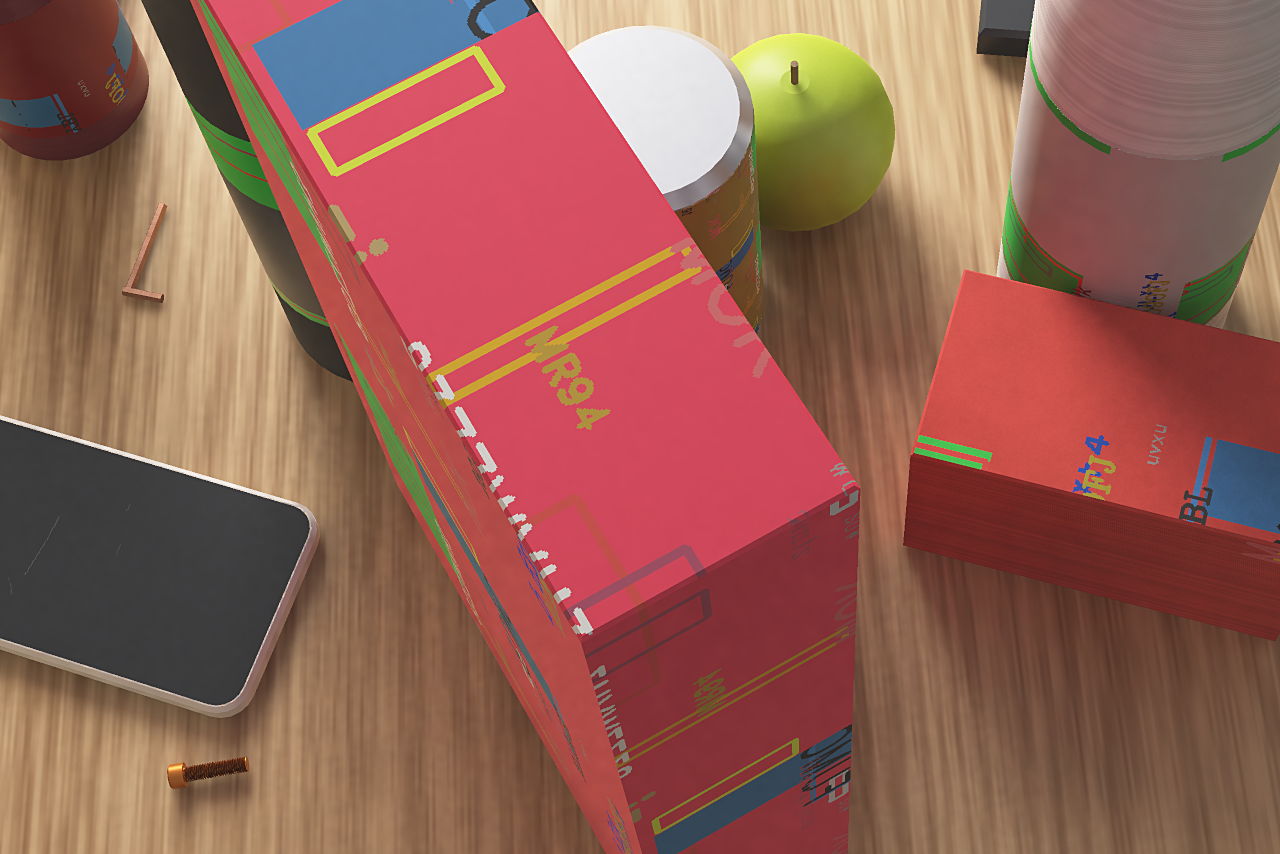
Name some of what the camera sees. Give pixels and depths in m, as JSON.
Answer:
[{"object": "bolt", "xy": [203, 771], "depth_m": 0.696}]

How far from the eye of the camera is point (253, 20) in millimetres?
456

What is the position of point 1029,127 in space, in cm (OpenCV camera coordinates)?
(11.1, -8.5, 63.6)

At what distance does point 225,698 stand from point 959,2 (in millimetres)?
356

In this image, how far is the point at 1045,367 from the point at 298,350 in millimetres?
258

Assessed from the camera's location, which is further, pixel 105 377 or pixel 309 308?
pixel 105 377

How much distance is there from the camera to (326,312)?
2.022 feet

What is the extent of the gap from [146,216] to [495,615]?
272 mm

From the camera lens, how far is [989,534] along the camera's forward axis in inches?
27.07

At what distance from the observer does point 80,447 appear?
745 millimetres

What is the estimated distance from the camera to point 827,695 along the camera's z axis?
49.7 cm

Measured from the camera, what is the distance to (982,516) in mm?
677

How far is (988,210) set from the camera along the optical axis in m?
0.767

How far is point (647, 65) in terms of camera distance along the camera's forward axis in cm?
65.7

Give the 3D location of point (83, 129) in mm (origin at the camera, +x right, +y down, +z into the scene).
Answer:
(-197, -105, 792)

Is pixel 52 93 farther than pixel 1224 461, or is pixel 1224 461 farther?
pixel 52 93

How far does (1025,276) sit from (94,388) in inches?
12.42

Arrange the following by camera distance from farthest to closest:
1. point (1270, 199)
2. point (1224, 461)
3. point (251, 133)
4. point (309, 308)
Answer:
point (1270, 199), point (309, 308), point (1224, 461), point (251, 133)
